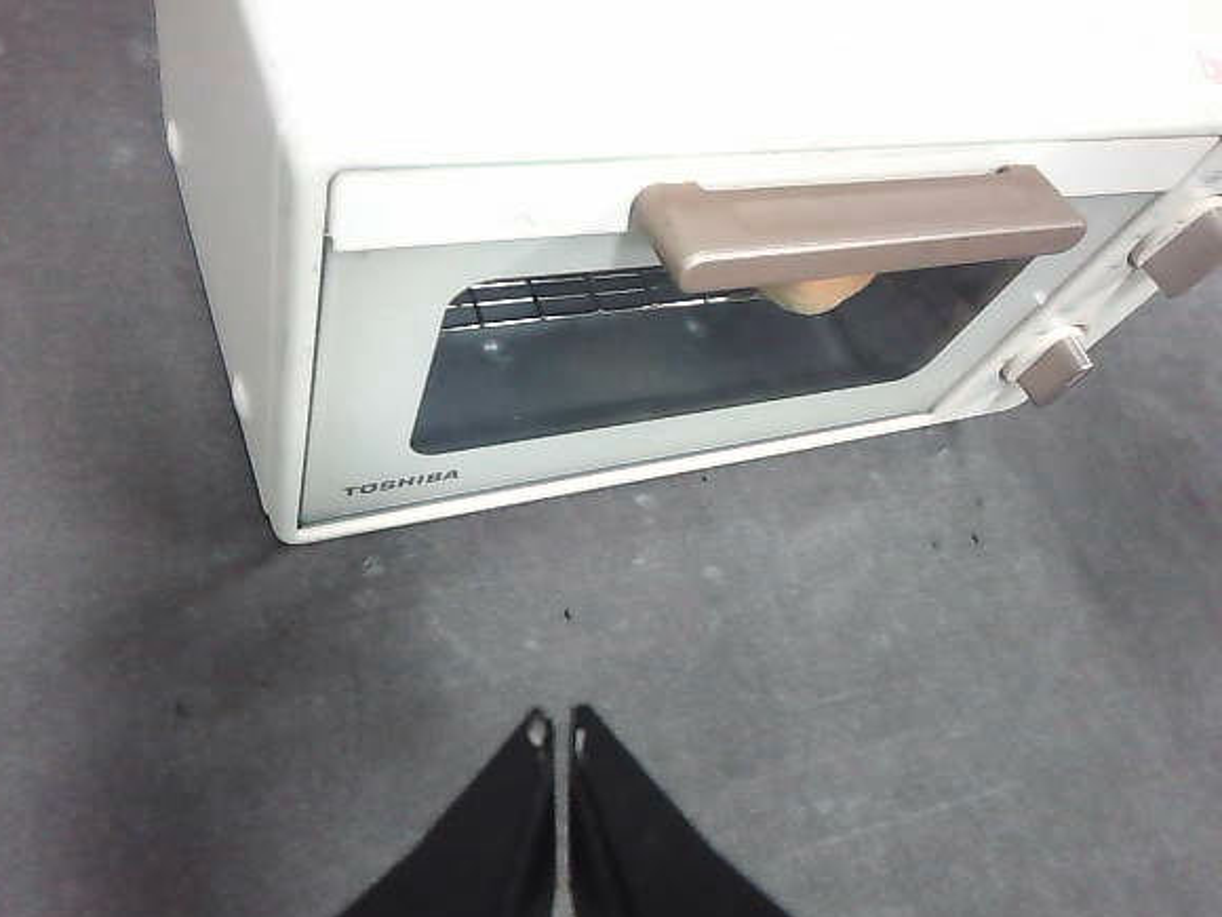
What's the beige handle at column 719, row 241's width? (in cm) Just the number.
2.3
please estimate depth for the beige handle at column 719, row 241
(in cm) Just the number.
22.3
